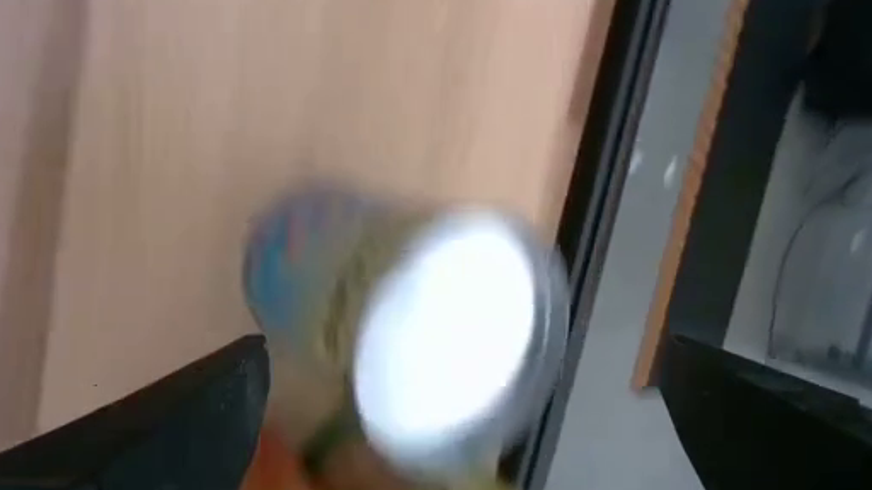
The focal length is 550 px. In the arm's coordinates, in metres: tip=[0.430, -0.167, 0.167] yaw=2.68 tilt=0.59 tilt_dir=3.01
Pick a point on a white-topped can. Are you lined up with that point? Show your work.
White-topped can: at (441, 342)
Spot straight below the gripper: (414, 326)
Error right in the image ≈ 0.007 m
Error up in the image ≈ -0.005 m
Image right, in the arm's axes = (cos(yaw), sin(yaw)) = (cos(2.68), sin(2.68)) = (-0.895, 0.445)
Image up, in the arm's axes = (-sin(yaw), cos(yaw)) = (-0.445, -0.895)
Move = error right * image right + error up * image up = 0.007 * (-0.895, 0.445) + (-0.005) * (-0.445, -0.895) = (-0.004, 0.008) m
Goal = tip + move = (0.430, -0.167) + (-0.004, 0.008) = (0.426, -0.159) m
Distance to move = sqrt((-0.004)^2 + 0.008^2) = 0.009 m
Lined up (within 0.02 m)? 0.009 < 0.02, so yes
